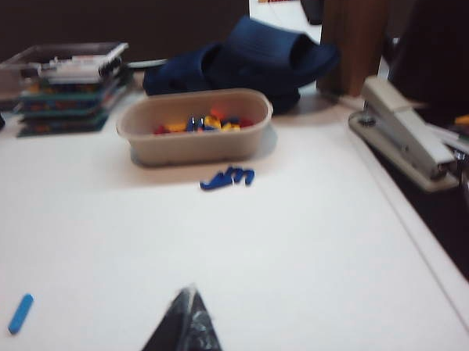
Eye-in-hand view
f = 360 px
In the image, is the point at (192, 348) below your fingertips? yes
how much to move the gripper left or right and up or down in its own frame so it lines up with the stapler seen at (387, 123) 19.2 cm right and 9.6 cm down
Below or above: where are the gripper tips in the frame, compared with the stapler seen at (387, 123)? below
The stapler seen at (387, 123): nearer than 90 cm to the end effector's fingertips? yes
